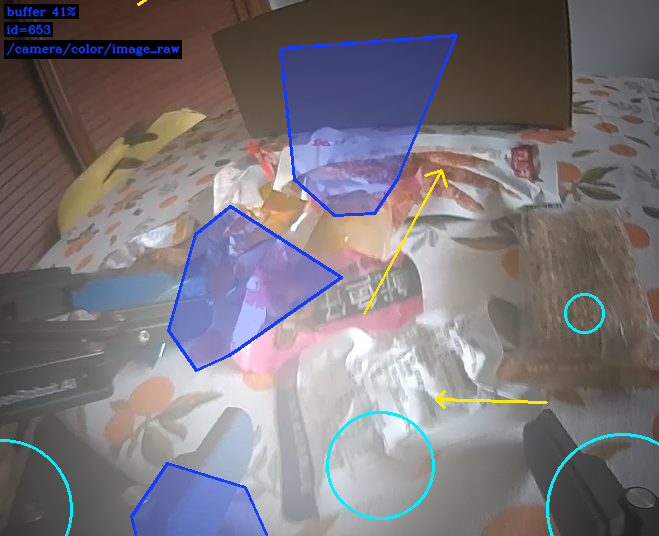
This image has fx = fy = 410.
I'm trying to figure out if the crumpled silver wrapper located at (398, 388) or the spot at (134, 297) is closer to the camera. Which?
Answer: The crumpled silver wrapper located at (398, 388) sits closer.
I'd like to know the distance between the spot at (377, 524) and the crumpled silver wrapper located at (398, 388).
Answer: 0.042m
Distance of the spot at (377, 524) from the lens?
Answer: Depth: 0.099m.
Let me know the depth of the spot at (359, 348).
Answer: 0.139m or so.
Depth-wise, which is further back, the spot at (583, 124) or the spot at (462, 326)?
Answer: The spot at (583, 124) is deeper.
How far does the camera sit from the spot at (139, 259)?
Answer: It's roughly 0.253m from the lens.
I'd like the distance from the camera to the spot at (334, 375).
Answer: Maybe 0.133m.
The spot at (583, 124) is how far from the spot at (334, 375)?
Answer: The distance is about 0.265m.
